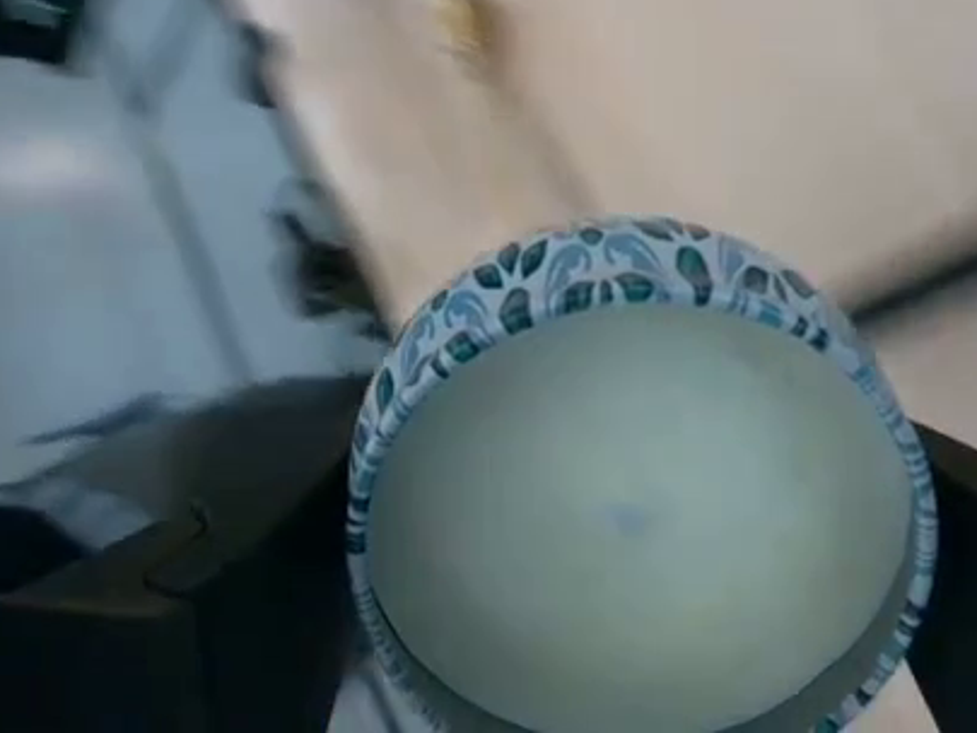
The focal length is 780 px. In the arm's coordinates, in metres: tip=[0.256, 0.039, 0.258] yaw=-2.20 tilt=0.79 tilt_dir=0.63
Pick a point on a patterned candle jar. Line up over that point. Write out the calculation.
Patterned candle jar: at (638, 529)
Spot straight below the gripper: (607, 436)
Offset right in the image ≈ 0.015 m
Offset up in the image ≈ -0.004 m
Image right, in the arm's axes = (cos(yaw), sin(yaw)) = (cos(-2.20), sin(-2.20)) = (-0.589, -0.808)
Image up, in the arm's axes = (-sin(yaw), cos(yaw)) = (0.808, -0.589)
Move = offset right · image right + offset up · image up = 0.015 · (-0.589, -0.808) + (-0.004) · (0.808, -0.589) = (-0.012, -0.010) m
Goal = tip + move = (0.256, 0.039) + (-0.012, -0.010) = (0.244, 0.029) m
Length of the move = √((-0.012)² + (-0.010)²) = 0.016 m
Lined up already (within 0.02 m)? 0.016 < 0.02, so yes
